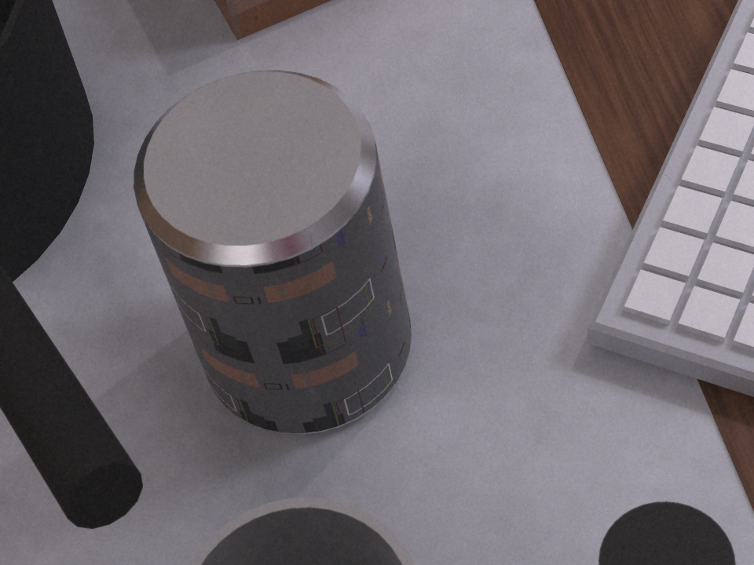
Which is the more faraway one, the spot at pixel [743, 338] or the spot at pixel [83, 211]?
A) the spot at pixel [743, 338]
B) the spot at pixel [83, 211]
B
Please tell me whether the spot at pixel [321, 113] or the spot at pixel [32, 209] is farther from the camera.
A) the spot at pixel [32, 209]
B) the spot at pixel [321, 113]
A
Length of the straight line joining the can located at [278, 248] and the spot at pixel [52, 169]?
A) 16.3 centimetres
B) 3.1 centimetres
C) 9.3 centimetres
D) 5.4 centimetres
A
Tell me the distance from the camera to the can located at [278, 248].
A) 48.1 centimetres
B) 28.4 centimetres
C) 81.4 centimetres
A
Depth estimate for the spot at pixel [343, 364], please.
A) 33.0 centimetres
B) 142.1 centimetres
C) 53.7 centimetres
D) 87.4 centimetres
C
